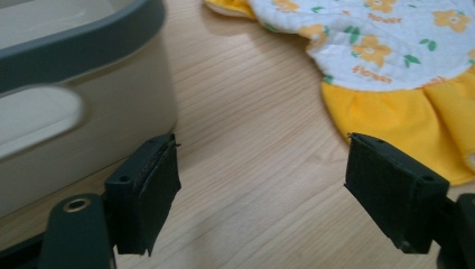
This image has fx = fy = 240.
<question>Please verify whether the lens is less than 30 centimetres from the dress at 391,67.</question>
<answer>Yes.</answer>
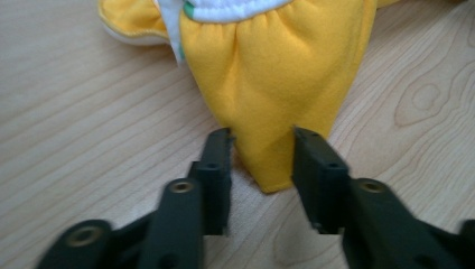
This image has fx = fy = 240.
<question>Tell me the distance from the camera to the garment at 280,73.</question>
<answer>8.3 centimetres.</answer>
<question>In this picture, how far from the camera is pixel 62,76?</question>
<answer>13.3 centimetres.</answer>
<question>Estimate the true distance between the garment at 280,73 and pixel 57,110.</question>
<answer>11.5 centimetres.</answer>
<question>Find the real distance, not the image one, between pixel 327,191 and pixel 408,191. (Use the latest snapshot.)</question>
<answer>7.5 centimetres.</answer>
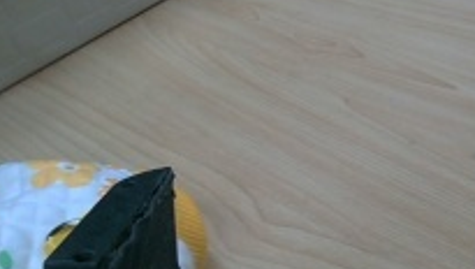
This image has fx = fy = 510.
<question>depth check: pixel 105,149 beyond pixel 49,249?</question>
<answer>Yes.</answer>
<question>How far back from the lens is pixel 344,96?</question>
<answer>33.4 centimetres.</answer>
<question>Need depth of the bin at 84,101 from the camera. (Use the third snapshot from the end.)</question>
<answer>10.5 centimetres.</answer>
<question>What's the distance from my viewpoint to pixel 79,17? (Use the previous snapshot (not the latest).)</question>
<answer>15.4 centimetres.</answer>
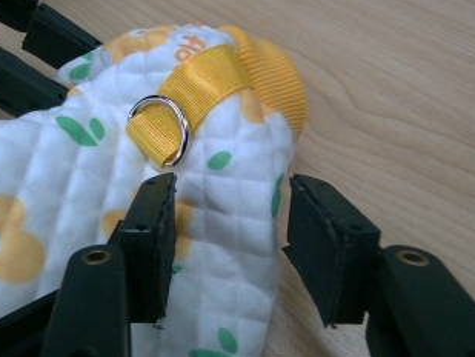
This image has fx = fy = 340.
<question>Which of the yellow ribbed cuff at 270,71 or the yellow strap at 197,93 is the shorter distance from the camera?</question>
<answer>The yellow strap.</answer>
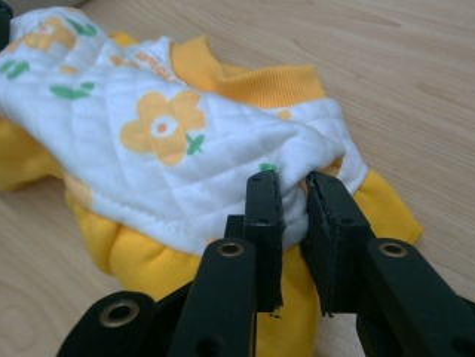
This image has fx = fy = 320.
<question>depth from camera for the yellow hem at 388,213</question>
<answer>12.2 centimetres.</answer>
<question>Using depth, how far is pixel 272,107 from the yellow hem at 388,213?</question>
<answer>7.1 centimetres.</answer>
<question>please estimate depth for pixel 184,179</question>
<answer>10.0 centimetres.</answer>
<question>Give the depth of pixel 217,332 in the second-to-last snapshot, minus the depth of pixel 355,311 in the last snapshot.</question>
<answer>2.3 centimetres.</answer>
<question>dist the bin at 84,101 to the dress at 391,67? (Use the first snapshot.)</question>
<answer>21.7 centimetres.</answer>
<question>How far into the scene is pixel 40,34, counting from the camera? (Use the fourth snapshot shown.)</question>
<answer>14.6 centimetres.</answer>
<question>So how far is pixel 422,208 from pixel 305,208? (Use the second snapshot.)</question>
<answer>7.3 centimetres.</answer>
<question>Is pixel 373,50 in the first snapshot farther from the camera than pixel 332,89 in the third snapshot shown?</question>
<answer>No.</answer>
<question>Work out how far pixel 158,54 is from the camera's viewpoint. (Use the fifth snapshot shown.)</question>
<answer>19.5 centimetres.</answer>
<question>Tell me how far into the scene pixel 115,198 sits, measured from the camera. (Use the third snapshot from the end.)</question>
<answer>9.0 centimetres.</answer>
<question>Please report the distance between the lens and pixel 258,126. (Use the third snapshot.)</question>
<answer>32.1 centimetres.</answer>
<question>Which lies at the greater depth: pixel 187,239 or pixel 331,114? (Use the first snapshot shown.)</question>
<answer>Pixel 331,114.</answer>
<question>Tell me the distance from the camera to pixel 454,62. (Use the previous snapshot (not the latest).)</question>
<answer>17.8 centimetres.</answer>
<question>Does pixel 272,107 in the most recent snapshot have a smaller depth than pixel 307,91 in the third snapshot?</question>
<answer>Yes.</answer>
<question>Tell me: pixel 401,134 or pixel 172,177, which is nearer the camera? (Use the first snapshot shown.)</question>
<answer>Pixel 172,177.</answer>
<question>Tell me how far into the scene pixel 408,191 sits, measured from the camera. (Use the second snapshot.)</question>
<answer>11.7 centimetres.</answer>
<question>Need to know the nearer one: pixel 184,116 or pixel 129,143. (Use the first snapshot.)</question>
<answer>Pixel 129,143.</answer>
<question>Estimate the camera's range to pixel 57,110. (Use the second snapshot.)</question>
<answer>12.4 centimetres.</answer>
